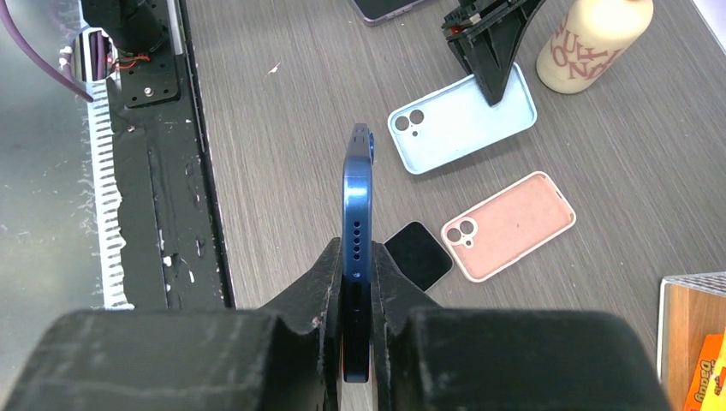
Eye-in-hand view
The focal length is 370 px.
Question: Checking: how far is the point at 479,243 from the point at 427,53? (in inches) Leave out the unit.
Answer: 10.4

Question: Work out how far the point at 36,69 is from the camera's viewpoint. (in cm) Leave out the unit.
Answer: 48.4

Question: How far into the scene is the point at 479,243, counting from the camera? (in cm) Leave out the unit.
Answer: 42.4

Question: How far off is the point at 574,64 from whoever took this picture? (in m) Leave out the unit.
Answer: 0.432

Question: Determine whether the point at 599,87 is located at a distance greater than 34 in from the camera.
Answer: Nope

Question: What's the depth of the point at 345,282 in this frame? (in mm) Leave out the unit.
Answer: 99

